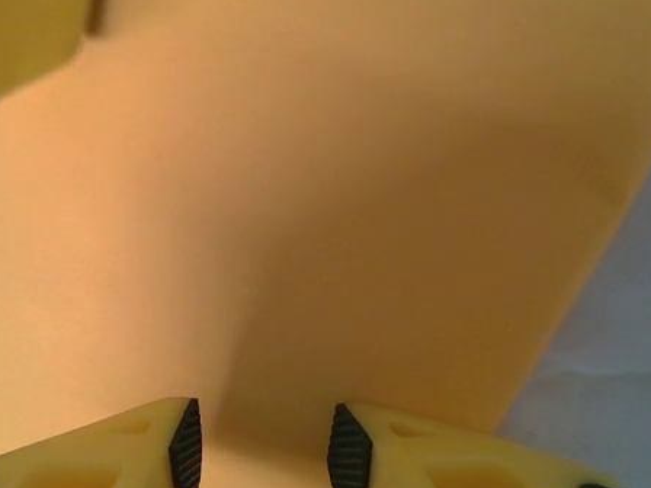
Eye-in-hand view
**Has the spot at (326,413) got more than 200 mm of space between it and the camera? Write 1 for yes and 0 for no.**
0

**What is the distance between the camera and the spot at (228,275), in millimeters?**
approx. 92 mm

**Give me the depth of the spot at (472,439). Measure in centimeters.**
approx. 7.8 cm

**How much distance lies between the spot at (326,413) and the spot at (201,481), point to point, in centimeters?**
approx. 3.0 cm

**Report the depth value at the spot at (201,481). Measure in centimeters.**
approx. 10.6 cm

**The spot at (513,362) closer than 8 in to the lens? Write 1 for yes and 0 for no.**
1

